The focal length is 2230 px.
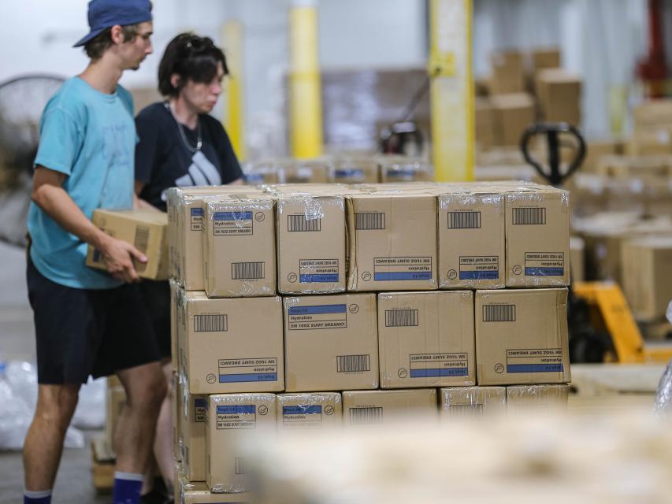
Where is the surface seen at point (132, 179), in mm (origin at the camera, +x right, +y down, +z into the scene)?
(-689, -244, 7551)

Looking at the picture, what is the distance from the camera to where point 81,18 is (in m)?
37.0

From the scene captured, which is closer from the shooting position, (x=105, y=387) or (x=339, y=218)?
(x=339, y=218)

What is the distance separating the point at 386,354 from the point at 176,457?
3.71ft

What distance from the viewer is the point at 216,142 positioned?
8394mm

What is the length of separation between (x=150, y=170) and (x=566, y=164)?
1423 centimetres

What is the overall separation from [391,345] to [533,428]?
3.36m

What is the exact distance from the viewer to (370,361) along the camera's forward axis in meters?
6.21

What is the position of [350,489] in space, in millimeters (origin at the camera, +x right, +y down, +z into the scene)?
(18, 279, 2613)

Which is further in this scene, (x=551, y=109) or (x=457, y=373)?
(x=551, y=109)

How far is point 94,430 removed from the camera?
11.4 meters

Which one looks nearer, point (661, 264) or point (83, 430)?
point (83, 430)

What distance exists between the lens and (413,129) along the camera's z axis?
1394 cm

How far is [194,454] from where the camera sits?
6359 millimetres

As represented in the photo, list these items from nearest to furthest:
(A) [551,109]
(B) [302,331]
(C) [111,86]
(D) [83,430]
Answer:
(B) [302,331] → (C) [111,86] → (D) [83,430] → (A) [551,109]

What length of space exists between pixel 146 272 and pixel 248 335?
1079mm

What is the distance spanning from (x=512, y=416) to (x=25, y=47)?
119 ft

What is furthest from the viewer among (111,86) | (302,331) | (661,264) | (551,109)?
(551,109)

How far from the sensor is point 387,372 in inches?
245

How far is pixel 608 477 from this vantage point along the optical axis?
8.73 feet

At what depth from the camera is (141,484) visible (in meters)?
7.60

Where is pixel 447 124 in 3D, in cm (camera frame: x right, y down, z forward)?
(62, -71, 1235)

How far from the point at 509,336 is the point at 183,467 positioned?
110 cm
